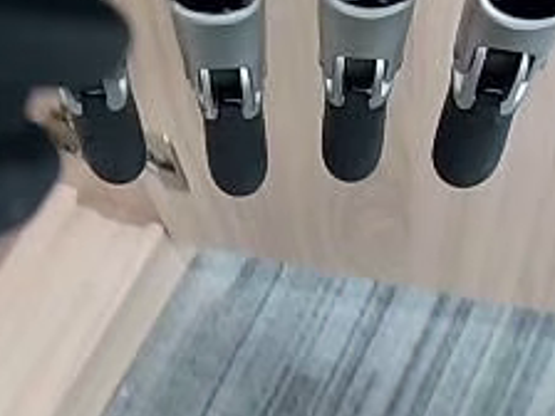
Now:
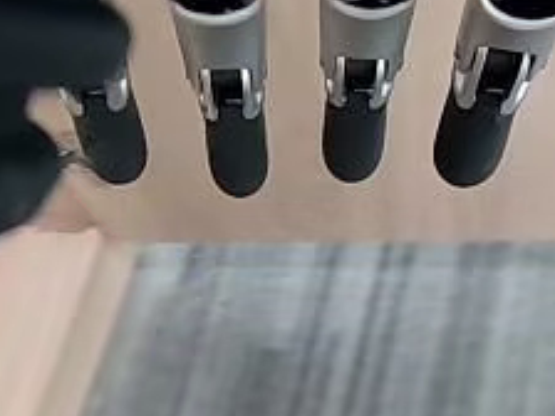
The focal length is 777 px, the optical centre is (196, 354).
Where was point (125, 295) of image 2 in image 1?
[169, 292]
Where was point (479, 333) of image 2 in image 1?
[519, 401]
